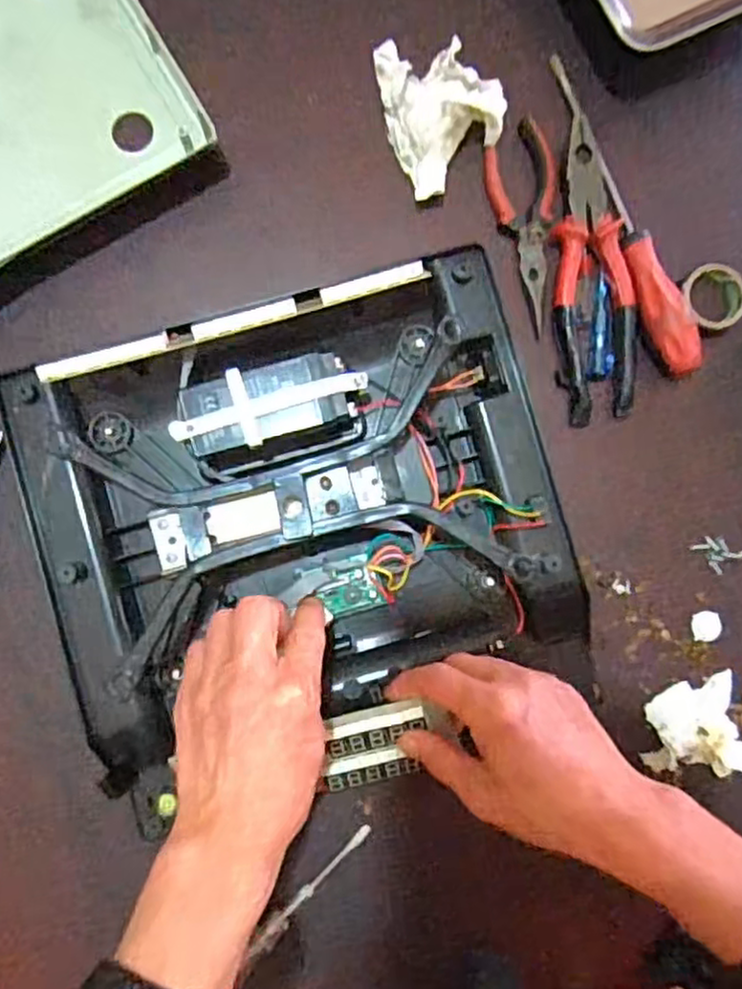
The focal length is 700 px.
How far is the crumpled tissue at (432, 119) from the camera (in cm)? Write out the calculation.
Edges: (440, 51), (439, 196)
True size across the line of sight: about 10.6 cm
Size in the image = sqrt((440 - 439)^2 + (196 - 51)^2) = 145 px
Depth = focal length * true size / size in the image = 700 * 10.6 / 145 = 51.2 cm
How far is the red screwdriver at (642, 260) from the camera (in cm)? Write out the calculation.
Edges: (551, 60), (695, 371)
True size across the line of sight: about 24.9 cm
Size in the image = sqrt((695 - 551)^2 + (371 - 60)^2) = 343 px
Depth = focal length * true size / size in the image = 700 * 24.9 / 343 = 50.8 cm
